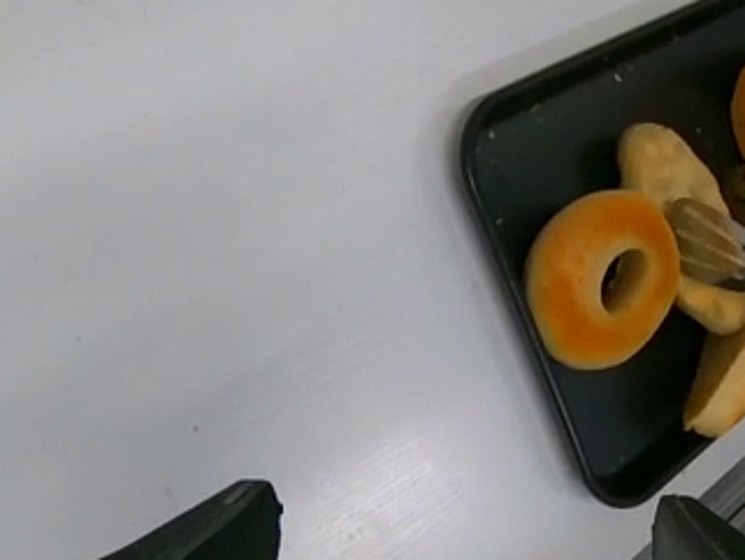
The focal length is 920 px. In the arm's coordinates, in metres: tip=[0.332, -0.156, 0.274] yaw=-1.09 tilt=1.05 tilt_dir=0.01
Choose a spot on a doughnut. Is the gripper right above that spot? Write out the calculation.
Doughnut: pixel (597, 314)
Where the gripper would land: (73, 447)
Error right in the picture ≈ 0.244 m
Error up in the picture ≈ 0.064 m
Picture right, in the arm's axes = (cos(yaw), sin(yaw)) = (cos(-1.09), sin(-1.09)) = (0.462, -0.887)
Picture up, in the arm's axes = (-sin(yaw), cos(yaw)) = (0.887, 0.462)
Move = error right × picture right + error up × picture up = 0.244 × (0.462, -0.887) + 0.064 × (0.887, 0.462) = (0.169, -0.187) m
New position = tip + move = (0.332, -0.156) + (0.169, -0.187) = (0.501, -0.343) m
Length of the move = √(0.169² + (-0.187)²) = 0.252 m
Lined up (within 0.02 m)? 0.252 ≥ 0.02, so no
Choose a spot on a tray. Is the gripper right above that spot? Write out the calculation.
Tray: pixel (539, 135)
Where the gripper would land: (73, 447)
Error right in the picture ≈ 0.233 m
Error up in the picture ≈ 0.164 m
Picture right, in the arm's axes = (cos(yaw), sin(yaw)) = (cos(-1.09), sin(-1.09)) = (0.462, -0.887)
Picture up, in the arm's axes = (-sin(yaw), cos(yaw)) = (0.887, 0.462)
Move = error right × picture right + error up × picture up = 0.233 × (0.462, -0.887) + 0.164 × (0.887, 0.462) = (0.253, -0.131) m
New position = tip + move = (0.332, -0.156) + (0.253, -0.131) = (0.585, -0.287) m
Length of the move = √(0.253² + (-0.131)²) = 0.285 m
Lined up (within 0.02 m)? 0.285 ≥ 0.02, so no
